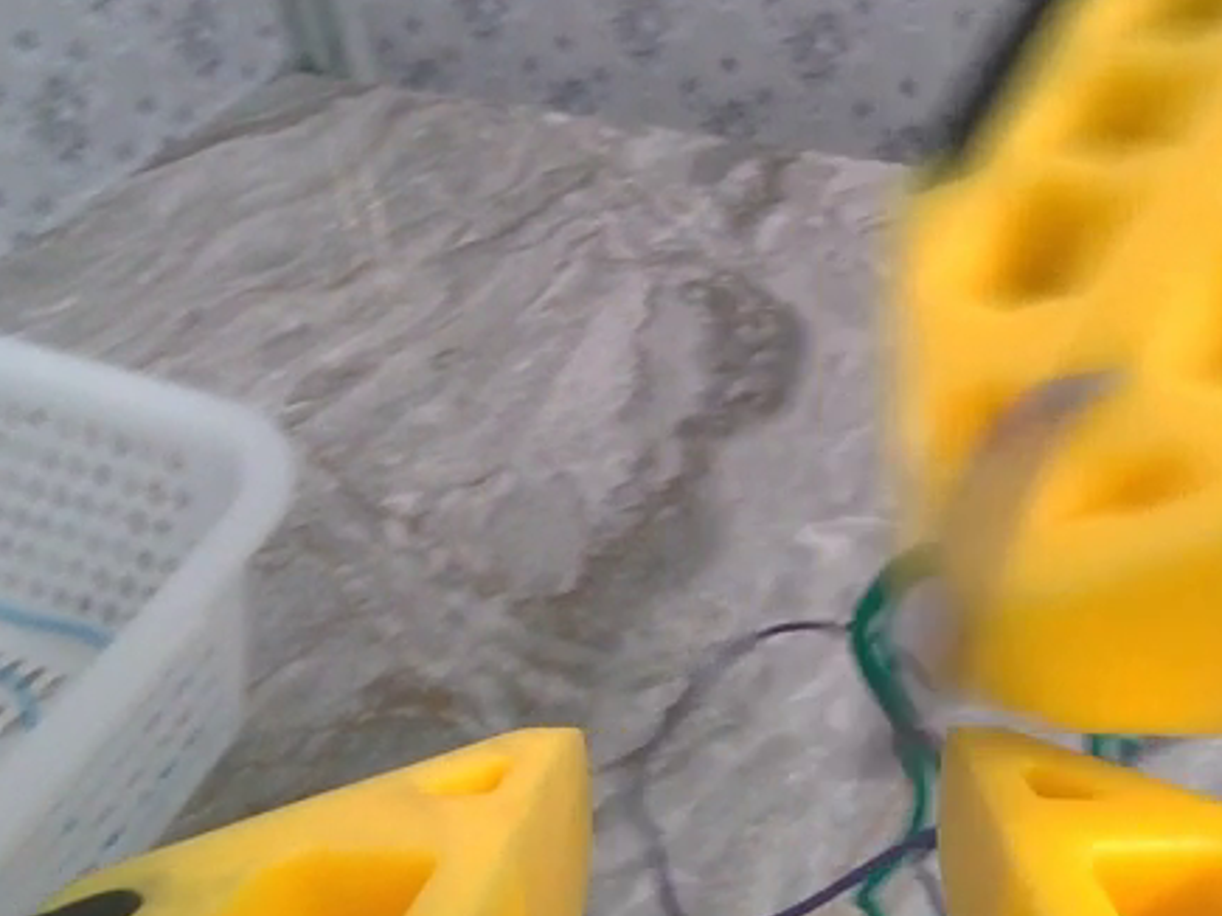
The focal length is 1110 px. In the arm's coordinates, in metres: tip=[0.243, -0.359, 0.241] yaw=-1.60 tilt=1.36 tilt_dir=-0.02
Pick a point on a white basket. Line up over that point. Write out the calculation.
White basket: at (49, 484)
Spot straight below the gripper: below the picture
Gap right in the picture ~ -0.227 m
Gap up in the picture ~ 0.193 m
Picture right, in the arm's axes = (cos(yaw), sin(yaw)) = (cos(-1.60), sin(-1.60)) = (-0.029, -1.000)
Picture up, in the arm's axes = (-sin(yaw), cos(yaw)) = (1.000, -0.029)
Move = gap right * picture right + gap up * picture up = -0.227 * (-0.029, -1.000) + 0.193 * (1.000, -0.029) = (0.200, 0.221) m
Goal = tip + move = (0.243, -0.359) + (0.200, 0.221) = (0.443, -0.138) m
Distance to move = sqrt(0.200**2 + 0.221**2) = 0.298 m
Lined up already (within 0.02 m)? 0.298 >= 0.02, so no
